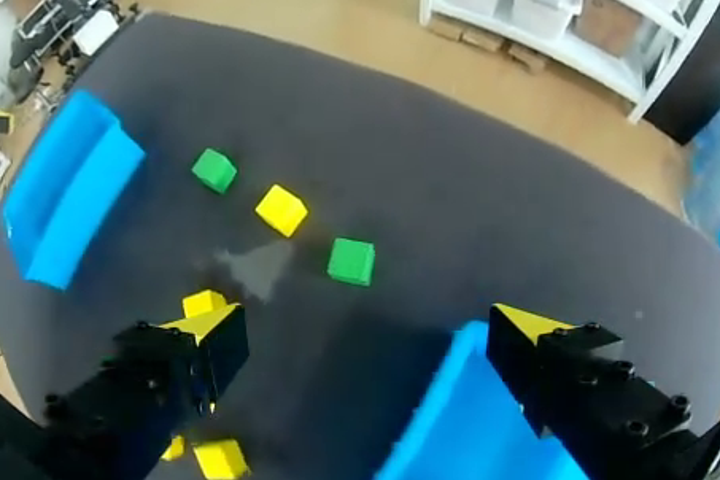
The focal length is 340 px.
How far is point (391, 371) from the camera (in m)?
0.242
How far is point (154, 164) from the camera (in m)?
0.346
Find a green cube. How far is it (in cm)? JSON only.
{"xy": [353, 258], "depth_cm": 25.8}
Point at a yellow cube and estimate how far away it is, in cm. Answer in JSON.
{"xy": [282, 210], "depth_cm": 27.7}
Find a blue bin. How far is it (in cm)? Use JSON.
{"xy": [466, 469], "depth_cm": 19.5}
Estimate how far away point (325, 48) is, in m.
1.472
